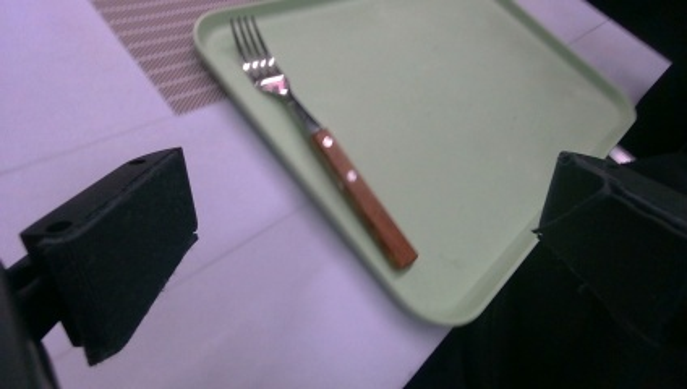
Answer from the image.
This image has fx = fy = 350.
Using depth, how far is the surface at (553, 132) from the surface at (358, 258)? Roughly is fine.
Roughly 24 centimeters.

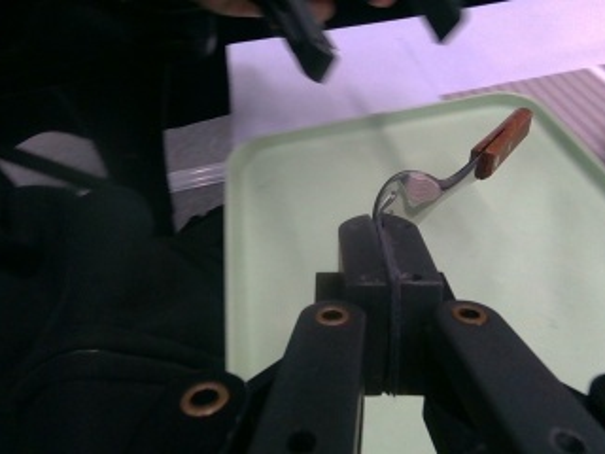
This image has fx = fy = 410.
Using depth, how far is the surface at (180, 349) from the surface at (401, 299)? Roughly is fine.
Roughly 19 centimeters.

